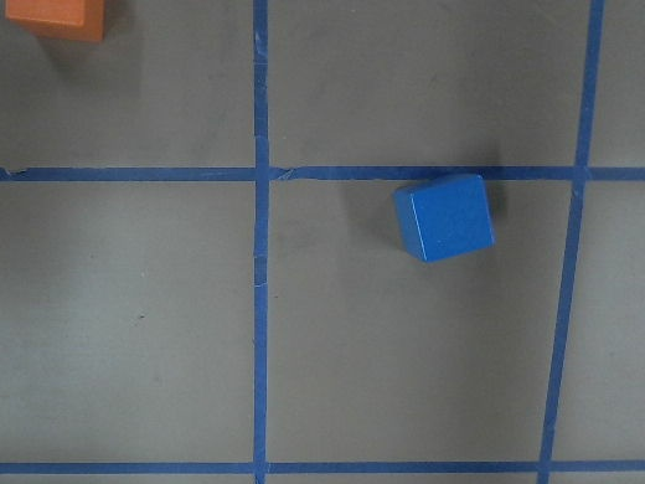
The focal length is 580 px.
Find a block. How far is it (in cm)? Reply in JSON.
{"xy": [442, 214], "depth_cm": 38.5}
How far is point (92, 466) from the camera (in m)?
0.479
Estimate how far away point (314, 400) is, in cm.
46.9
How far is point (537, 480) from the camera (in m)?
0.486
